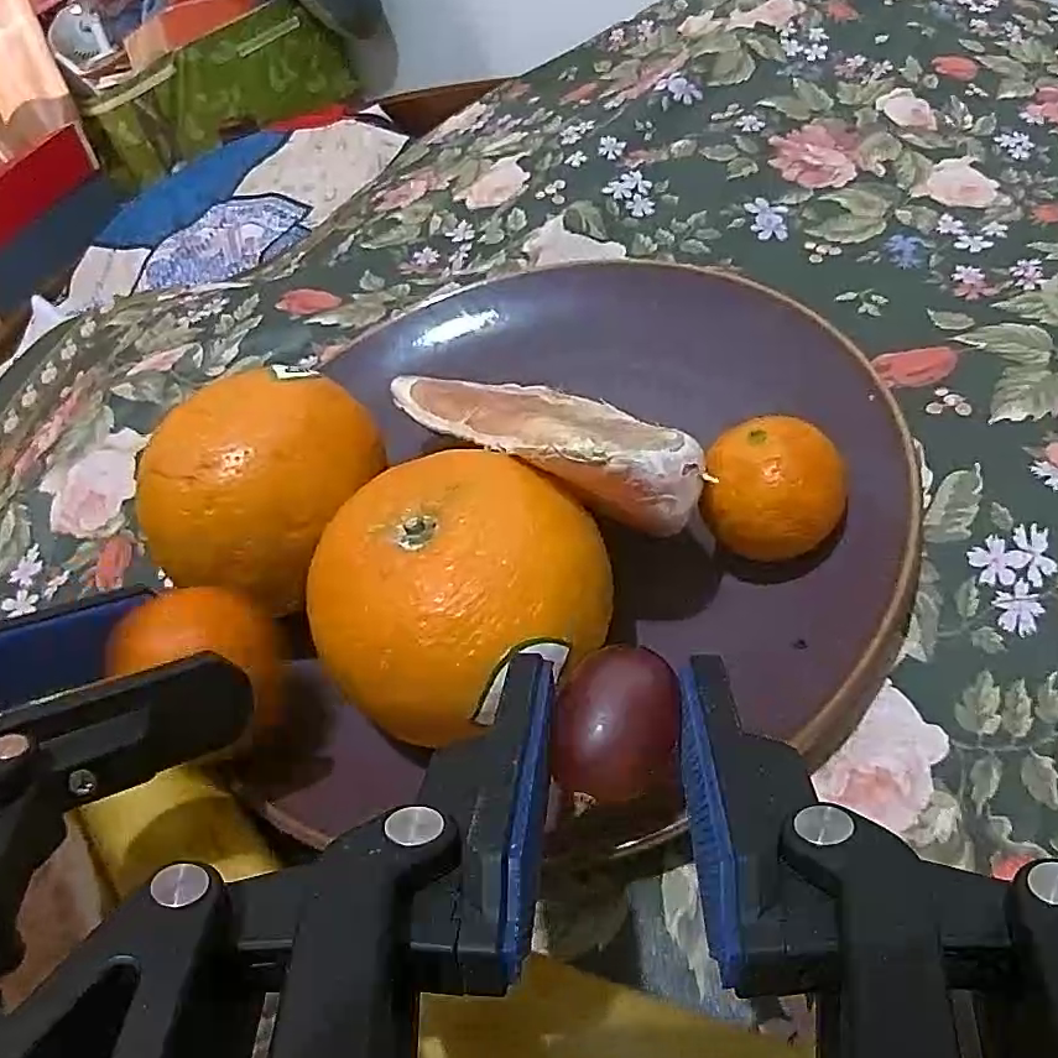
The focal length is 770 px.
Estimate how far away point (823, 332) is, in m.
0.20
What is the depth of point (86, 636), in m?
0.14
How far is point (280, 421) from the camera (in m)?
0.16
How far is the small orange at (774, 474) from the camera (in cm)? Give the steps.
True size ≈ 3.1 cm
Endpoints: (774, 416), (774, 561)
Size in pixels = 561 - 416 = 145 px
Distance from the camera = focal length * true size / size in pixels = 770 * 3.1 / 145 = 16.5 cm
